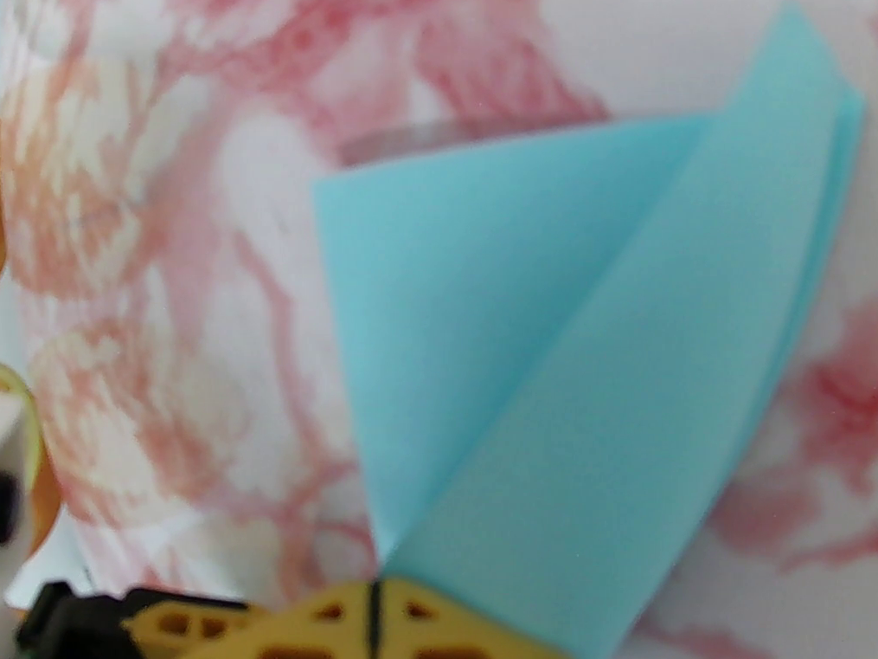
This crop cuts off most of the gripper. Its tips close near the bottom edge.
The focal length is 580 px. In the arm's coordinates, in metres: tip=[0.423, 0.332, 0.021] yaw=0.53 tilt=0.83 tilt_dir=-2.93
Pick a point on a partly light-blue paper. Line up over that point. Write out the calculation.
Partly light-blue paper: at (568, 318)
Spot straight below the gripper: (463, 572)
Offset right in the image ≈ 0.018 m
Offset up in the image ≈ 0.052 m
Image right, in the arm's axes = (cos(yaw), sin(yaw)) = (cos(0.53), sin(0.53)) = (0.863, 0.506)
Image up, in the arm's axes = (-sin(yaw), cos(yaw)) = (-0.506, 0.863)
Move = offset right · image right + offset up · image up = 0.018 · (0.863, 0.506) + 0.052 · (-0.506, 0.863) = (-0.011, 0.054) m
Goal = tip + move = (0.423, 0.332) + (-0.011, 0.054) = (0.412, 0.386) m
Length of the move = √((-0.011)² + 0.054²) = 0.055 m
Lined up to begin with (within 0.02 m)? 0.055 ≥ 0.02, so no
